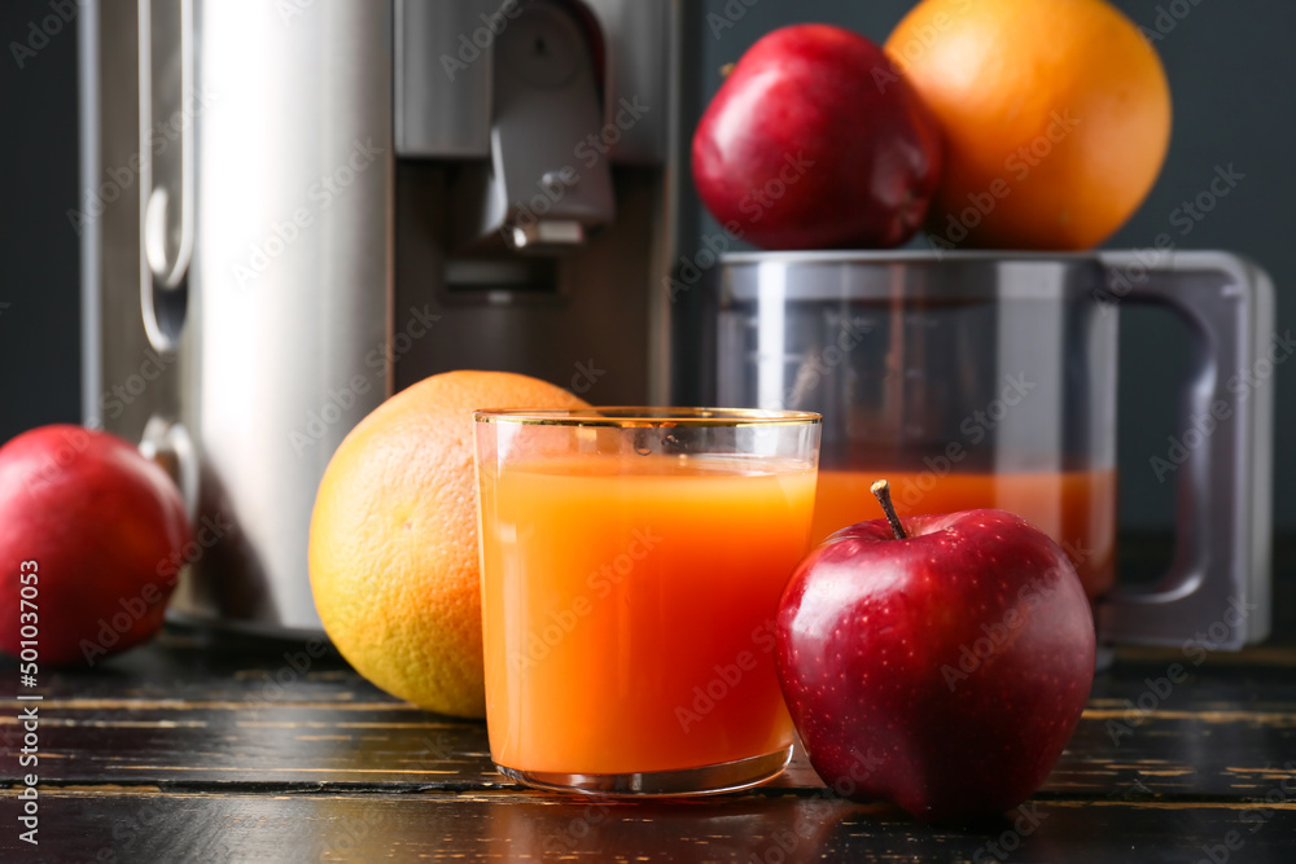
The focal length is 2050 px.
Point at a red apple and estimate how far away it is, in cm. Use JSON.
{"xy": [936, 661], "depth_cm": 46.2}
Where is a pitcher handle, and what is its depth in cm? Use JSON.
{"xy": [1208, 452], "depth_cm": 63.2}
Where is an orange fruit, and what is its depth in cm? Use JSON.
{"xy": [412, 539], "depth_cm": 54.0}
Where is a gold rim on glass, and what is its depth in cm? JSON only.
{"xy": [649, 416], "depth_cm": 53.9}
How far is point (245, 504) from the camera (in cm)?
64.1
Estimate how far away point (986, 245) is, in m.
0.635
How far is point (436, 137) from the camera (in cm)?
61.9
